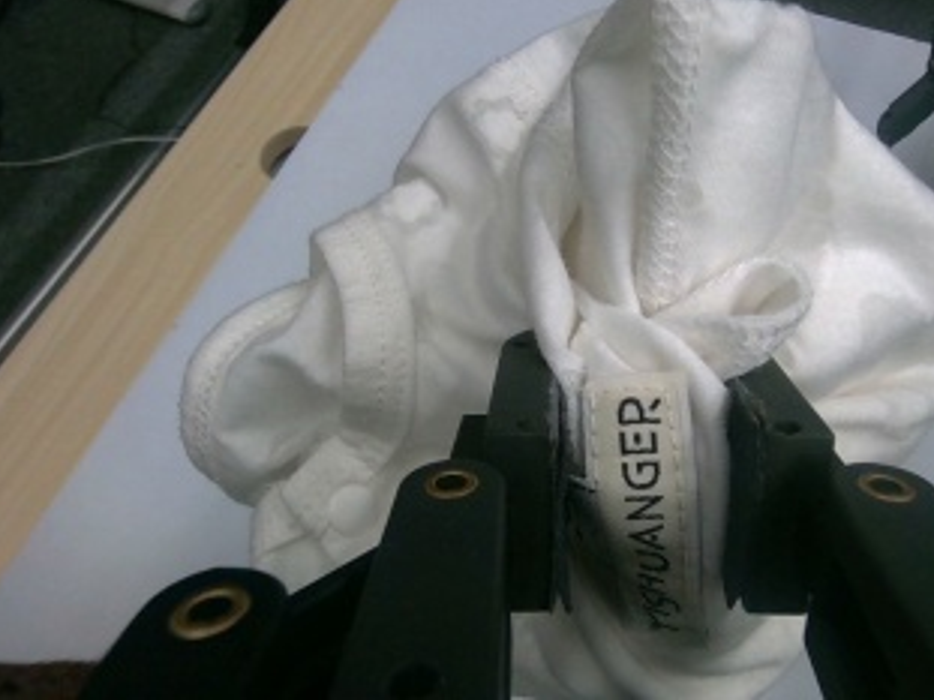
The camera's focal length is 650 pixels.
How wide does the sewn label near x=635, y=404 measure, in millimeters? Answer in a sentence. The true width of the sewn label near x=635, y=404 is 13 millimeters.
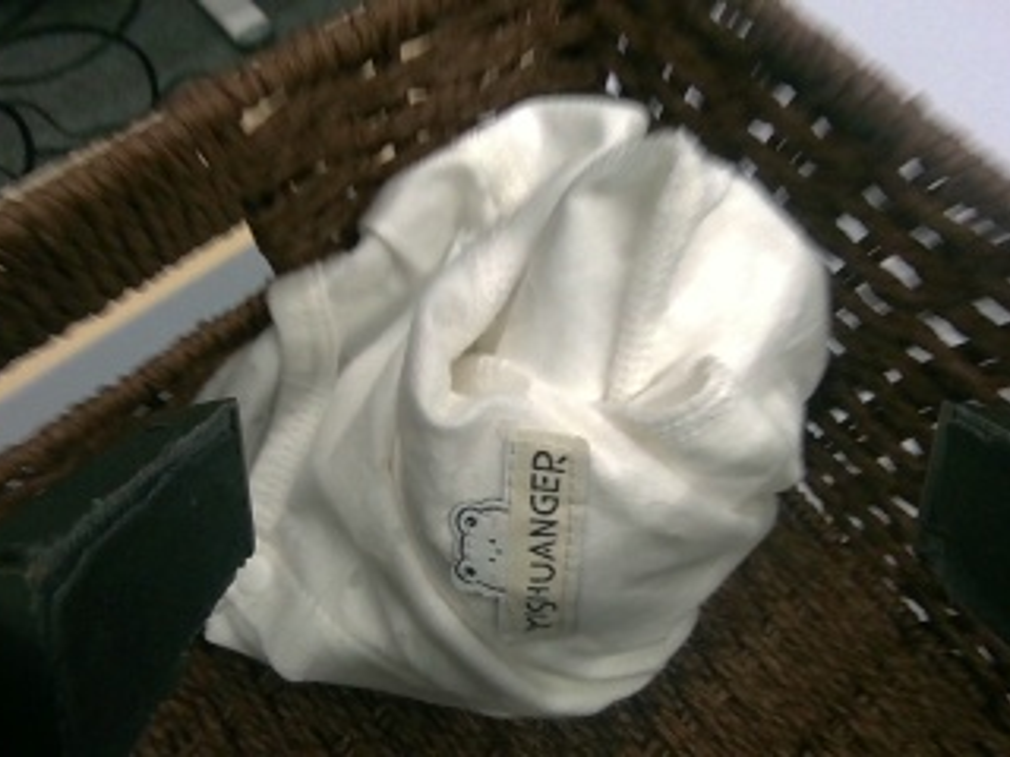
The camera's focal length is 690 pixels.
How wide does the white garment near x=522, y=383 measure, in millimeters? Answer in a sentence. The true width of the white garment near x=522, y=383 is 103 millimeters.
